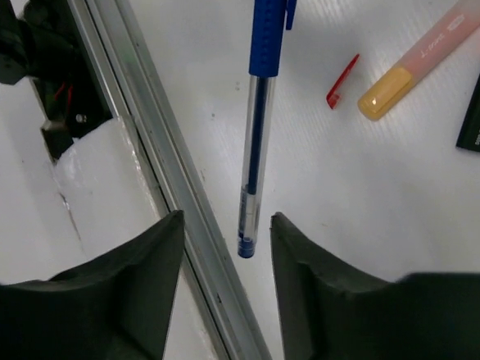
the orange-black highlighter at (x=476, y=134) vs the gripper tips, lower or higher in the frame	higher
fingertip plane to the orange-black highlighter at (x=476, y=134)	103 millimeters
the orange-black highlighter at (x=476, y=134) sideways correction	right 189 millimeters
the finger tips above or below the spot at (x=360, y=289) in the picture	above
